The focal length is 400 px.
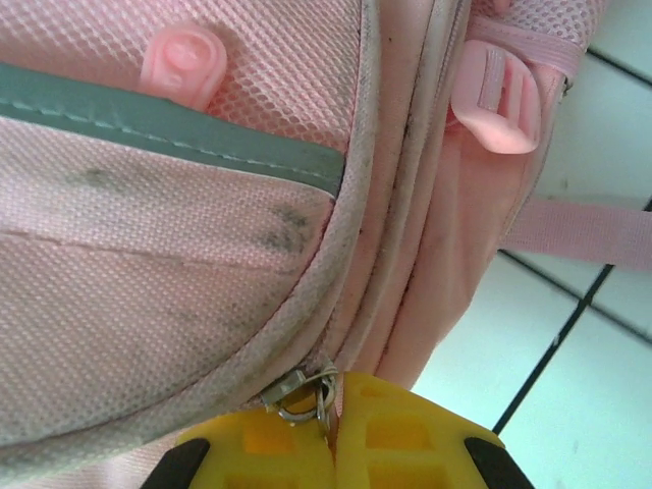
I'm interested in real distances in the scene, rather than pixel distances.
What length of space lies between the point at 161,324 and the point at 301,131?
4.4cm

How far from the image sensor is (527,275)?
18.9cm

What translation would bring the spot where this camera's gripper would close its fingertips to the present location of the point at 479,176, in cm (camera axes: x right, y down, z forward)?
(5.4, -6.1, 5.4)

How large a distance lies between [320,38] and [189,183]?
0.136 feet

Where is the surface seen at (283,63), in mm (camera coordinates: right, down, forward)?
(-8, -37, 79)

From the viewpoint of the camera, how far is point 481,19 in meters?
0.14

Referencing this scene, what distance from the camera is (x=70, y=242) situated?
0.06 meters

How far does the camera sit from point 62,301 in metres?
0.06

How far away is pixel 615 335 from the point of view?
0.605 ft

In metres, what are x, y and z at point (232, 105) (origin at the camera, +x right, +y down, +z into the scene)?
(-0.018, -0.028, 0.077)

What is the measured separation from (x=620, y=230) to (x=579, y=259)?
22 mm

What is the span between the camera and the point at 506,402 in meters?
0.19

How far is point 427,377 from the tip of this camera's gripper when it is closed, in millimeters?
116

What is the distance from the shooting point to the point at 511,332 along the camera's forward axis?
0.624 ft

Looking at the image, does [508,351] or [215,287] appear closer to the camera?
[215,287]

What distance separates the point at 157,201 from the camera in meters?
0.07

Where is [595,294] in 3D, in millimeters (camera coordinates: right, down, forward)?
(126, 21, 186)

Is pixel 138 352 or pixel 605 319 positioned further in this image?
pixel 605 319

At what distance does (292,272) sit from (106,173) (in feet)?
0.11

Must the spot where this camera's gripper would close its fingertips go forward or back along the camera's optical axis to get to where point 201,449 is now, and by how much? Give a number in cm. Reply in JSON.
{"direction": "back", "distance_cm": 3.2}

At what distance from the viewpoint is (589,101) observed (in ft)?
0.61

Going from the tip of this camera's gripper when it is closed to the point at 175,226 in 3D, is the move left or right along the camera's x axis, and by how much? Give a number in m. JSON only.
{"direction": "left", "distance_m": 0.028}

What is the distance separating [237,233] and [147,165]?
19 millimetres

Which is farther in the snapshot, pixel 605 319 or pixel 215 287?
pixel 605 319
